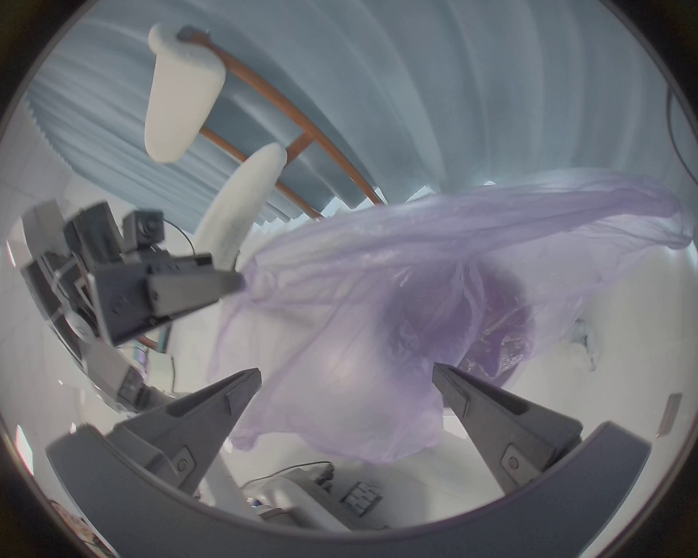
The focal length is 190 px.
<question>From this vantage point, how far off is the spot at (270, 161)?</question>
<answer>That's 12.3 inches.</answer>
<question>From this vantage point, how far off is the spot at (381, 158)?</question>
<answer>That's 18.2 inches.</answer>
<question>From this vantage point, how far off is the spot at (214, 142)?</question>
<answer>That's 17.0 inches.</answer>
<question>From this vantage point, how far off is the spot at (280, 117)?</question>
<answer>That's 15.0 inches.</answer>
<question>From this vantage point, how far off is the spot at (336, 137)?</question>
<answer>That's 15.5 inches.</answer>
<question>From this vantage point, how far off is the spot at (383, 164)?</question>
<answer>That's 18.9 inches.</answer>
